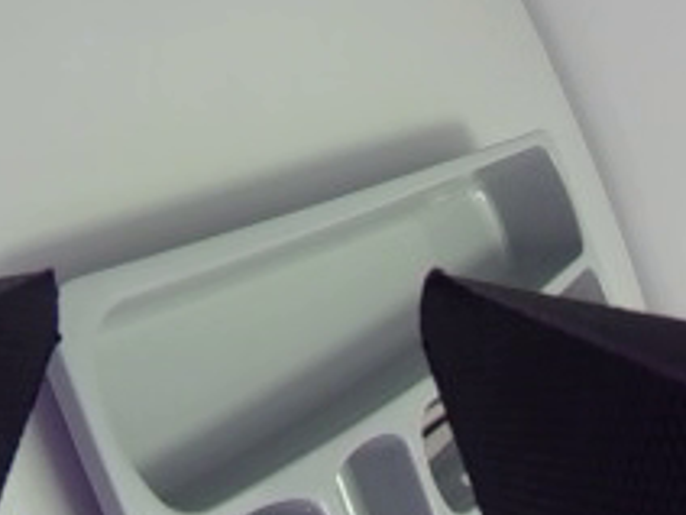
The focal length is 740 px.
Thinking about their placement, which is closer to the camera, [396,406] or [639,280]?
[396,406]

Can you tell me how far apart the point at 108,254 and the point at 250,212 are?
0.262ft

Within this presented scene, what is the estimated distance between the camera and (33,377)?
0.101 m

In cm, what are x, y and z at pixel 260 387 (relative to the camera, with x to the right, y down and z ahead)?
(-3.3, 5.4, 30.0)

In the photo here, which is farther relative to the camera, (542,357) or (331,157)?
(331,157)

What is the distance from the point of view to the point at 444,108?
0.493 meters

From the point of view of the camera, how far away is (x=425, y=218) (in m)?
0.429

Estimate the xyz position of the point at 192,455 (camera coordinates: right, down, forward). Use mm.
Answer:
(-53, 75, 264)

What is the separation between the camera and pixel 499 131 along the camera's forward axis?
55.5 cm

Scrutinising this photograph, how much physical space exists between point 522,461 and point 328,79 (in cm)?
33.9

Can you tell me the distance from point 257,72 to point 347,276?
110 millimetres

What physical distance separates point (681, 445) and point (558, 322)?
0.025 metres

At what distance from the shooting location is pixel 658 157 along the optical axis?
0.687m

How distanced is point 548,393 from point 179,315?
21.5cm

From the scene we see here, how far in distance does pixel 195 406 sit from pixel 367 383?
86 mm

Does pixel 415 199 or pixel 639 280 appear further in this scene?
pixel 639 280

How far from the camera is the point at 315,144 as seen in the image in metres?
0.375

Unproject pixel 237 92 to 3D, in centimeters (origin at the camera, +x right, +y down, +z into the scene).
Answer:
(-5.0, -7.8, 34.1)

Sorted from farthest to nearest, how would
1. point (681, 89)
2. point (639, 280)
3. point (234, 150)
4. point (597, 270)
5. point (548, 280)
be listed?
point (639, 280), point (681, 89), point (597, 270), point (548, 280), point (234, 150)

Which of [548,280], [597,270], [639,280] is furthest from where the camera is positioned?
[639,280]

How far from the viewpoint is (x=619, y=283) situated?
65.9 centimetres

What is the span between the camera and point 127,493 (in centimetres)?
20.6

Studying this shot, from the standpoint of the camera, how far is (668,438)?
2.35 inches
